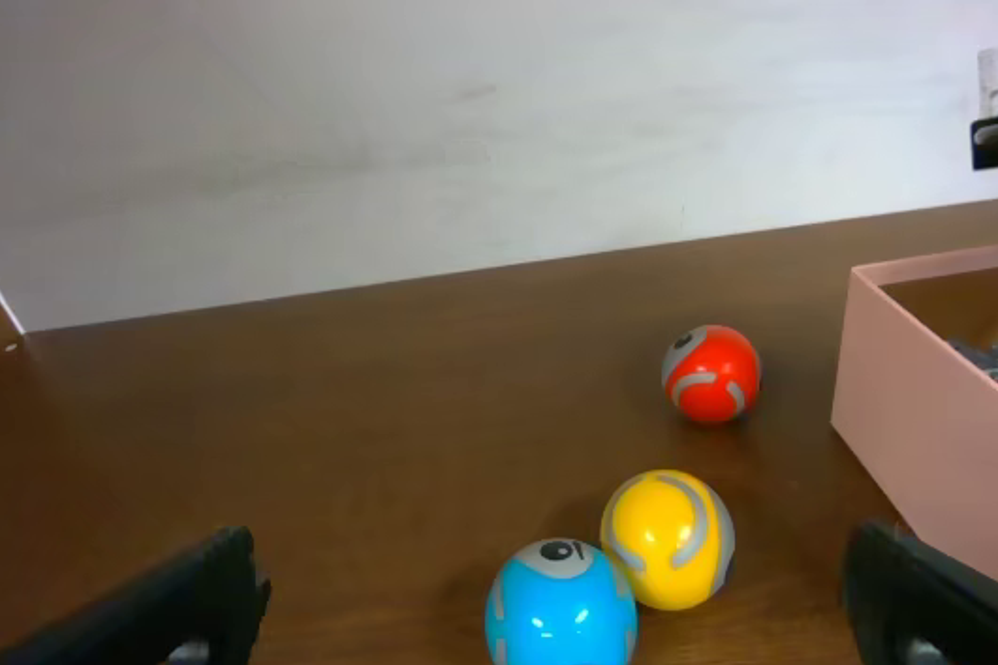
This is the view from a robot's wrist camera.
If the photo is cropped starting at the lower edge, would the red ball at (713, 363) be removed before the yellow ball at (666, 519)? no
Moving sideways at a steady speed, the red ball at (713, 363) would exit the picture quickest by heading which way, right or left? right
